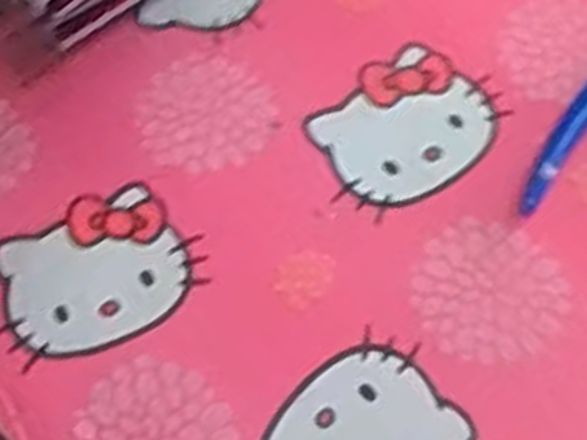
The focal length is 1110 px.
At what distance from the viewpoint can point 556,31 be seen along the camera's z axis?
1.720 feet

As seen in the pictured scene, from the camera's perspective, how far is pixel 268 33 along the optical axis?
1.805ft

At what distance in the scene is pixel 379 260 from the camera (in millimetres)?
485

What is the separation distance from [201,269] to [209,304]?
17 mm

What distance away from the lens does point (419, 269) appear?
481mm

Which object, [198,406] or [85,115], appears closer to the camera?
[198,406]

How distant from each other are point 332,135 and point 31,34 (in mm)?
153

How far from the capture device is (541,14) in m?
0.53

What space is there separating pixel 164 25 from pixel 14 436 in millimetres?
210

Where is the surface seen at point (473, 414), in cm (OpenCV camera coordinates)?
(7.3, 7.9, 45.0)

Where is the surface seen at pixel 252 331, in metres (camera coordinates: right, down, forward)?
(-0.017, 0.047, 0.479)

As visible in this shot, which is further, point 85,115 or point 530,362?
point 85,115

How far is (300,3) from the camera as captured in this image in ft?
1.82

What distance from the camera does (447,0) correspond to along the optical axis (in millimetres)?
542

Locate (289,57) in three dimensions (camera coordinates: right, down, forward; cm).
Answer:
(-0.2, -7.9, 53.9)

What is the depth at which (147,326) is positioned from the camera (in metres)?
0.49

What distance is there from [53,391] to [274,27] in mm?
202

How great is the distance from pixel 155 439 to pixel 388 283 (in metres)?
0.12

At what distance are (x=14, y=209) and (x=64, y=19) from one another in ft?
0.31

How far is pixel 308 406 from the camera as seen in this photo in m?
0.46
